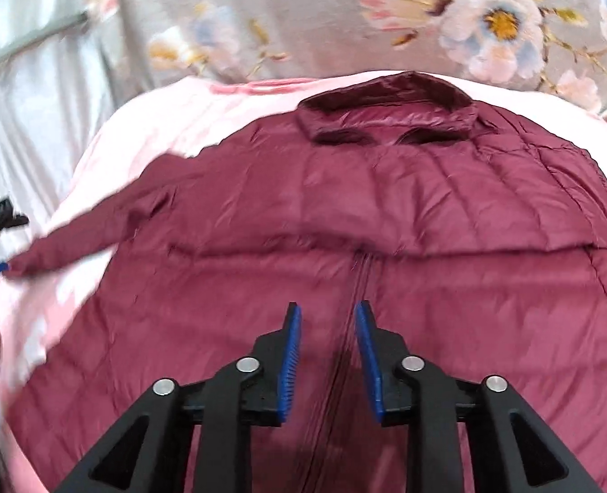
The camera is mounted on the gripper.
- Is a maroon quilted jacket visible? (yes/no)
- Yes
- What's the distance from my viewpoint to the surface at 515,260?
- 14.8 cm
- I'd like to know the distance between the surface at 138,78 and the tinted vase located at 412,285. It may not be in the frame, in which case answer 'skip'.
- skip
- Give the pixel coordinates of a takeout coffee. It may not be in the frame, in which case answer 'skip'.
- skip
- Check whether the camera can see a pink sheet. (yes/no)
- Yes
